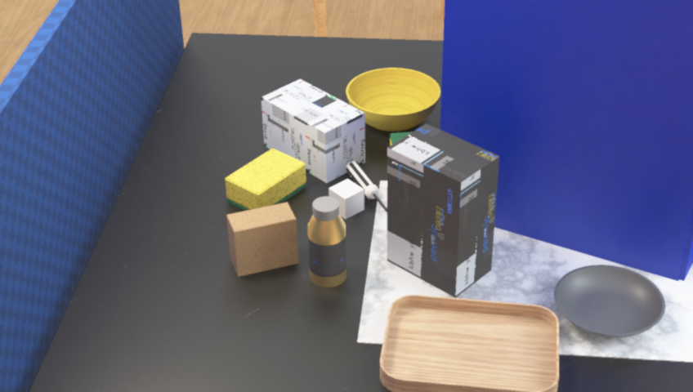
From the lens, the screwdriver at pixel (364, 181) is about 1.48 m away.
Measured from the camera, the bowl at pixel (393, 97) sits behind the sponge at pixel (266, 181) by 0.22 m.
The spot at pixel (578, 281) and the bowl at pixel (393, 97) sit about 0.47 m from each other.
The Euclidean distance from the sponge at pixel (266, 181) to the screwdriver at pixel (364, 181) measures 0.13 m.
